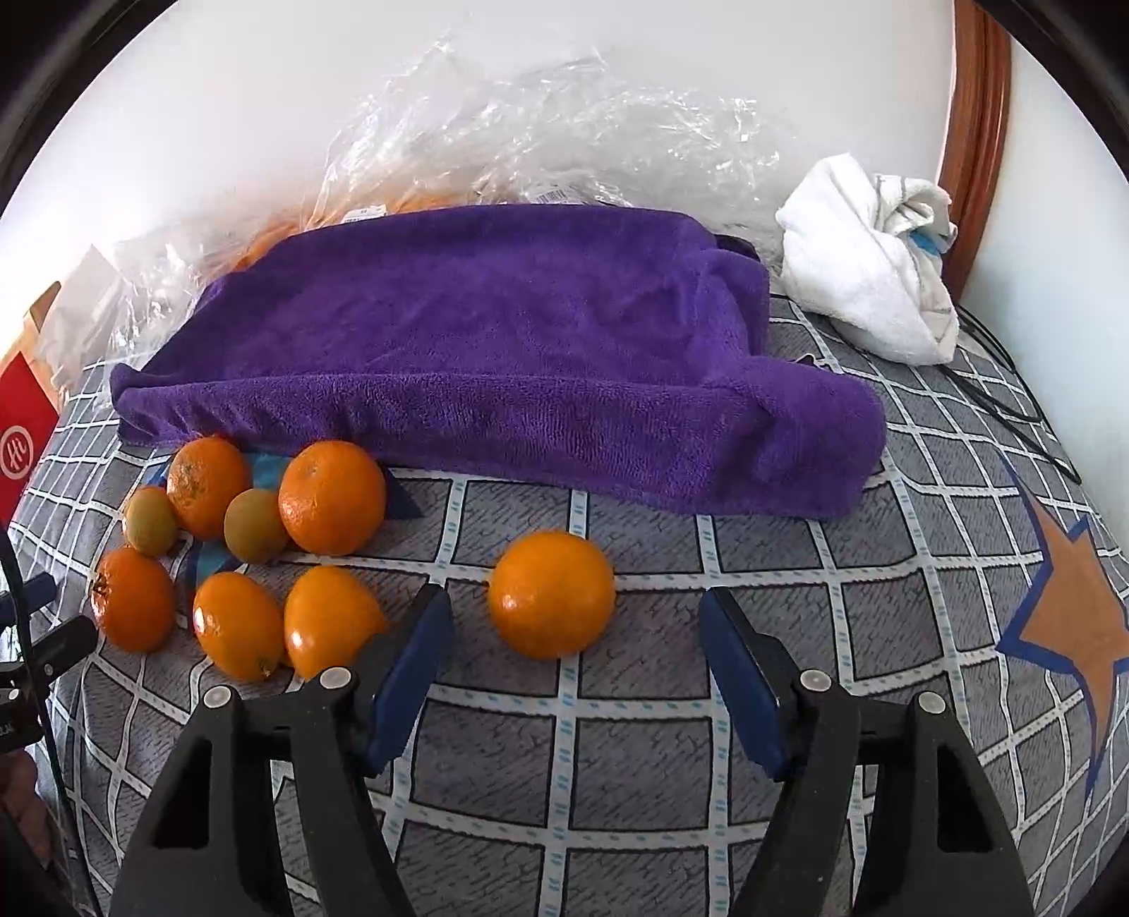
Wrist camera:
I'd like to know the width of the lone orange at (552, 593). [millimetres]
34
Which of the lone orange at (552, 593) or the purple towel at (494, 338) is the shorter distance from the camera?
lone orange
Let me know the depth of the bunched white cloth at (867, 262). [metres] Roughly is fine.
0.18
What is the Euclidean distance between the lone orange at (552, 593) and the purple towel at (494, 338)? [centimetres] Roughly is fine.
14
